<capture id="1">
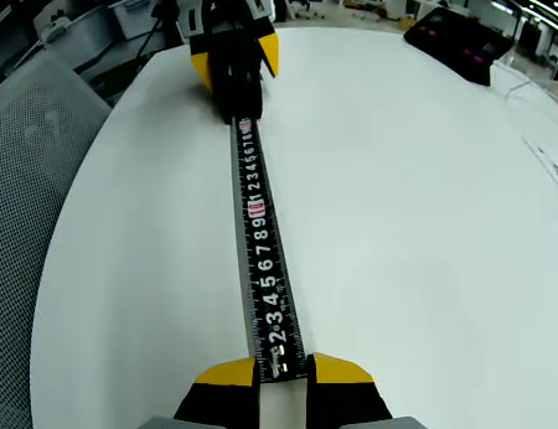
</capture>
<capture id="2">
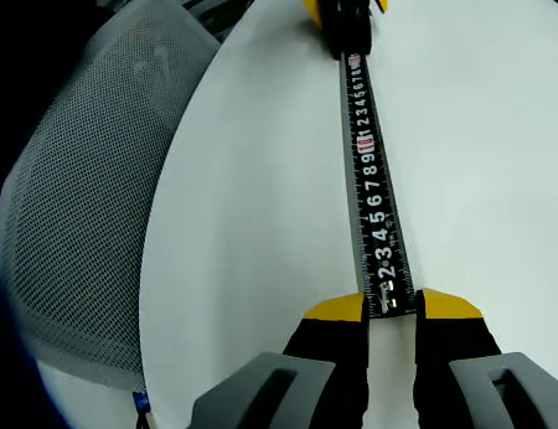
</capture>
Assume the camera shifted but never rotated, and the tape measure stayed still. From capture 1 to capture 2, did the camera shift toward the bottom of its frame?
Yes.
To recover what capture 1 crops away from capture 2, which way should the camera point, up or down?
Down.
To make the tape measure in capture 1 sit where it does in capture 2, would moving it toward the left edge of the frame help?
No.
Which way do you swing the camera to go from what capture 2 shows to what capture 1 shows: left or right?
Right.
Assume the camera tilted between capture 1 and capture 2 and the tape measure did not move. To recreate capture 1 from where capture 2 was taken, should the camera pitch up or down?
Up.
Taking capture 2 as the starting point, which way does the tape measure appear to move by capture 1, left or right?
Left.
